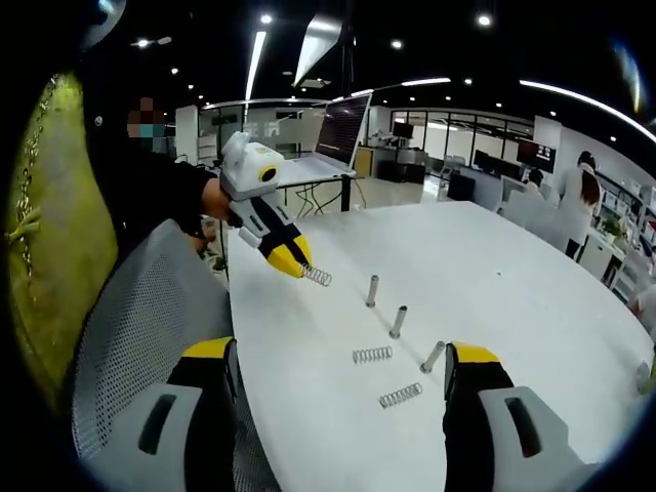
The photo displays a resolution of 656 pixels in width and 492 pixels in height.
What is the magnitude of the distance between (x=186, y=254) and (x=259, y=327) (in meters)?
0.166

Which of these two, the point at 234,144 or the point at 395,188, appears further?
the point at 395,188

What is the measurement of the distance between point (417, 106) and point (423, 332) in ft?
21.807

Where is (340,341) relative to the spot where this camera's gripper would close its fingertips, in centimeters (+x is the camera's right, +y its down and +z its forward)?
(0.2, 6.8, 16.5)

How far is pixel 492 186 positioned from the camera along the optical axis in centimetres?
358.4

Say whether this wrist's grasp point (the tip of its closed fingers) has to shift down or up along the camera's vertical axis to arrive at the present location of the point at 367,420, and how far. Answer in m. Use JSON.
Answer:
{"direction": "down", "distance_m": 0.130}

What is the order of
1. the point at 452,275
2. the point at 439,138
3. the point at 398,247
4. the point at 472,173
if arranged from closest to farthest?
the point at 452,275 → the point at 398,247 → the point at 472,173 → the point at 439,138

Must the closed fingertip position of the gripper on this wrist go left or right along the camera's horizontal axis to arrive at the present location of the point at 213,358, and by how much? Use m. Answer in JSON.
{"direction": "left", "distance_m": 0.059}

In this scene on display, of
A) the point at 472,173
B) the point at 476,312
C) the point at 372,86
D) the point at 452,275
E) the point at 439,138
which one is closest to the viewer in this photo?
the point at 476,312

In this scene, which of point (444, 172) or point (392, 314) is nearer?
point (392, 314)

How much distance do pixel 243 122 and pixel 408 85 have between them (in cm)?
437.4

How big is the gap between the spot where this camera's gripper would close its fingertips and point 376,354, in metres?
0.175

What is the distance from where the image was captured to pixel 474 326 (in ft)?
1.003

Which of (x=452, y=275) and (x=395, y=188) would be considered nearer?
(x=452, y=275)

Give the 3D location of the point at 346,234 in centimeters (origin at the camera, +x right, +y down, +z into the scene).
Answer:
(2.9, -4.5, 59.1)

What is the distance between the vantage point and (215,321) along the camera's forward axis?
294 mm

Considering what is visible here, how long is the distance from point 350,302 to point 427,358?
0.540ft

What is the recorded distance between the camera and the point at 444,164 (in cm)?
465.8

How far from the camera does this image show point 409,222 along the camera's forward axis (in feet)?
2.271

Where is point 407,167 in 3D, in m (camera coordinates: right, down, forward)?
(1.699, -1.983, 4.740)

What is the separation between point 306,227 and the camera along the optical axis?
0.624m

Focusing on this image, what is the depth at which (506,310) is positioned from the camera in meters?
0.332

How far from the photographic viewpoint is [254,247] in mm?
264

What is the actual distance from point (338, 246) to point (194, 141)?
20.950 ft

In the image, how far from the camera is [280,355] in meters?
0.264

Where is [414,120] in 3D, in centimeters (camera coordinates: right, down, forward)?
(224.9, -374.1, 515.4)

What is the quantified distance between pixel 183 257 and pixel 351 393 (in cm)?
30.6
